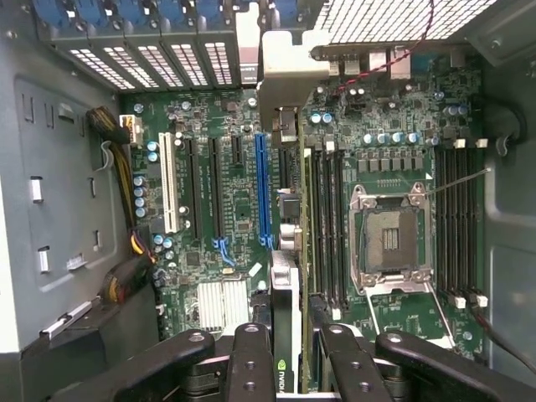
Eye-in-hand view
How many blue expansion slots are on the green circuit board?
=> Just one.
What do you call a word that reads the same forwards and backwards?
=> A word like that is called a palindrome.
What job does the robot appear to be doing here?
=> It seems to be installing or removing a card inside an open desktop computer.
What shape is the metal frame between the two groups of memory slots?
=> The metal frame is roughly rectangular.
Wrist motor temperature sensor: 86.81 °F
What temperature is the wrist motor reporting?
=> The wrist motor is reporting 86.81 °F.
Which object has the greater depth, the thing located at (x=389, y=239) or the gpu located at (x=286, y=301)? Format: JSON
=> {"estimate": "thing located at (x=389, y=239)"}
